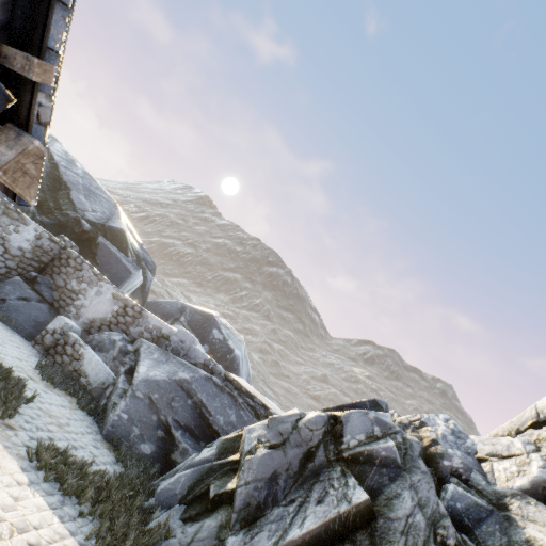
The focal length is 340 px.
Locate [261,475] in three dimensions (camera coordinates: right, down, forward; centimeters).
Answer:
(-21, 355, 611)

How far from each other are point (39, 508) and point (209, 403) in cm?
513

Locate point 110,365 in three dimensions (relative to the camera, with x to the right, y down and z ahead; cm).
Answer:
(-505, 285, 1056)

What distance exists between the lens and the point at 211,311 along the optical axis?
22735 millimetres

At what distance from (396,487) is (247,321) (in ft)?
225

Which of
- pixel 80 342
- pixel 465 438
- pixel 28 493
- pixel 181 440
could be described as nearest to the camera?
pixel 28 493

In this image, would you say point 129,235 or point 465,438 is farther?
point 129,235

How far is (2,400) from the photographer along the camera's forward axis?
6.33m

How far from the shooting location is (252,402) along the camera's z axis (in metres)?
10.4

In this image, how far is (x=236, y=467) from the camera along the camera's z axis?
703cm

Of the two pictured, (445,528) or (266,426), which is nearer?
(445,528)

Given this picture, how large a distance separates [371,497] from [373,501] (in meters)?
0.08

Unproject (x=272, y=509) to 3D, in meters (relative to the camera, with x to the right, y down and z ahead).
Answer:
(-0.02, 3.88, 5.73)

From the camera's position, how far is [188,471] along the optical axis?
22.6 feet

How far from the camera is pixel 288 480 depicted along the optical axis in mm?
6101

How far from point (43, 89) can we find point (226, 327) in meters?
21.3

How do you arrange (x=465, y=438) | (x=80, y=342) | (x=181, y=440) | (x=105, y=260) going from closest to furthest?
(x=465, y=438) < (x=181, y=440) < (x=80, y=342) < (x=105, y=260)

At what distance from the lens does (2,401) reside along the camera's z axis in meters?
5.86

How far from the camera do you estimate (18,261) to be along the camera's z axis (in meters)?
11.8

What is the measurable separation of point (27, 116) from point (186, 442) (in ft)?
29.1

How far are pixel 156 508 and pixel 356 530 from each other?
11.8 feet

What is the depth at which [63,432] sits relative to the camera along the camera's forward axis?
7150mm

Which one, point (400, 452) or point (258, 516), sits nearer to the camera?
point (258, 516)
